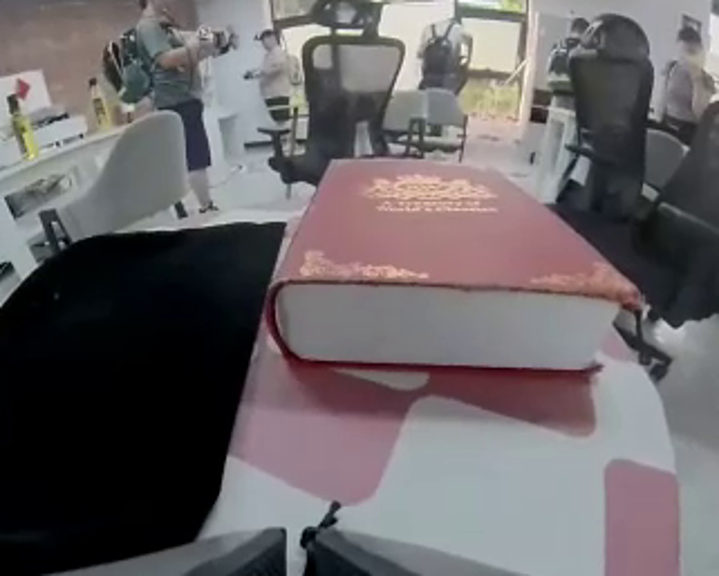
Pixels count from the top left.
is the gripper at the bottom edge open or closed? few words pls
Looks mostly closed, small gap
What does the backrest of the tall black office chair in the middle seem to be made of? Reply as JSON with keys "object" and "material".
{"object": "office chair backrest", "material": "mesh"}
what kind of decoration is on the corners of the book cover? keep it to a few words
gold ornate scrollwork
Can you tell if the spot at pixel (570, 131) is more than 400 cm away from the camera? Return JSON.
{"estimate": false}
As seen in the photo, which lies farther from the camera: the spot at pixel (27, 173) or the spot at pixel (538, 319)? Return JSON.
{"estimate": "spot at pixel (27, 173)"}
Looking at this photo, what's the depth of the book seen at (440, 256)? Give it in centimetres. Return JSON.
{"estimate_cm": 17}
